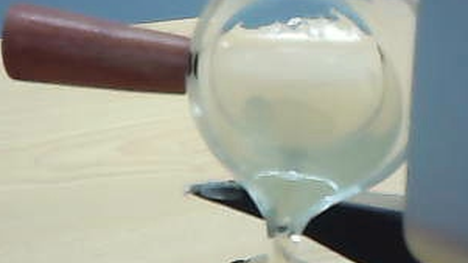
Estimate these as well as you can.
The overall length of the reddish-brown handle at (x=52, y=45) works out to 4 cm.
The camera's distance to the reddish-brown handle at (x=52, y=45) comes out to 17 cm.
